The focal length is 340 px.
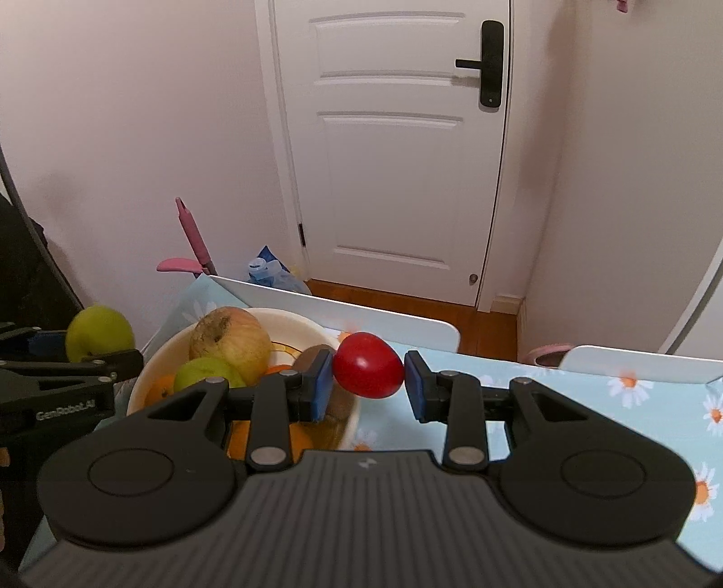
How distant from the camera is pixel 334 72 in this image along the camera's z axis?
37.01 inches

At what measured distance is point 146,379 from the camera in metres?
0.246

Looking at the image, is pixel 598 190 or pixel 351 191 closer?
pixel 598 190

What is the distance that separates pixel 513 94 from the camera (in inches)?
32.12

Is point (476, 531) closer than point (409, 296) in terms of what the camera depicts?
Yes

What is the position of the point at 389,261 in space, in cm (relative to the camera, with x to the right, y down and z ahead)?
(8.9, -8.1, 136.8)

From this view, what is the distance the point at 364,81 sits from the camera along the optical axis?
937 millimetres

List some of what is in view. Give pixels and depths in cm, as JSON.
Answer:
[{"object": "russet yellowish apple", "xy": [230, 341], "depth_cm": 23.8}, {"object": "small red tomato-like fruit", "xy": [368, 371], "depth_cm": 13.2}, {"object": "cream fruit bowl", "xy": [288, 321], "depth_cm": 30.0}, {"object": "daisy-print tablecloth", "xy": [632, 406], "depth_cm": 22.9}]

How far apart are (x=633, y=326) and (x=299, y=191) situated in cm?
118.6

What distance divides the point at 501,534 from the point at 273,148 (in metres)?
1.306

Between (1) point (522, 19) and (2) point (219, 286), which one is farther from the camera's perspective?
(1) point (522, 19)

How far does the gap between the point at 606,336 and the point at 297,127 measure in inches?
44.25

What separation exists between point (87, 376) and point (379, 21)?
1085 millimetres

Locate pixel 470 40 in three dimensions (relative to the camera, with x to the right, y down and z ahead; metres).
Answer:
(0.298, -0.695, 0.756)

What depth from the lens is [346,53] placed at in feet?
2.922

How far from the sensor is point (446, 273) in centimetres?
132.0

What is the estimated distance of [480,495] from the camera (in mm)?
46

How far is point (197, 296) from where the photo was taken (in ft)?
1.040
